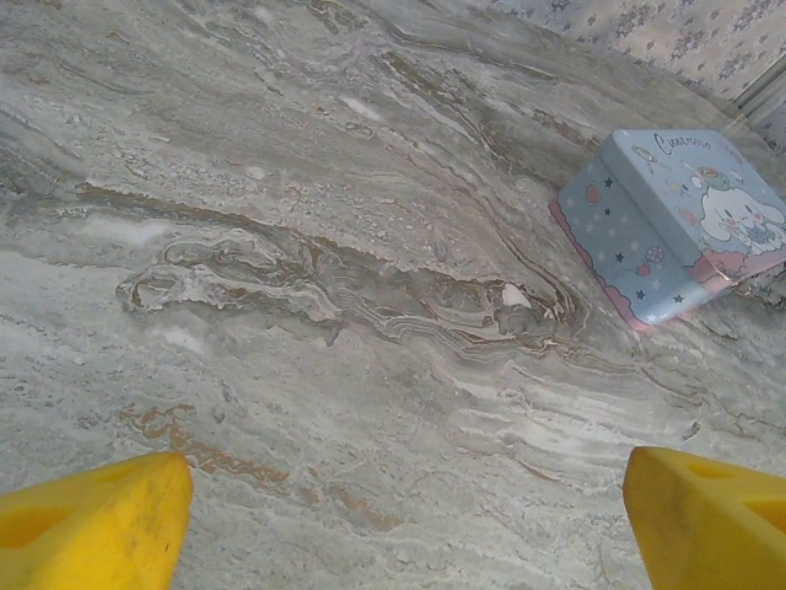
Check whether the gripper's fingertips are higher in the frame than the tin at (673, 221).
no
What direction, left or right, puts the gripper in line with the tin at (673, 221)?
right
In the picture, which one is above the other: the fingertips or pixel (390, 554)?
the fingertips
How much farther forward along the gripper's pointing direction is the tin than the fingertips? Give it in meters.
0.231
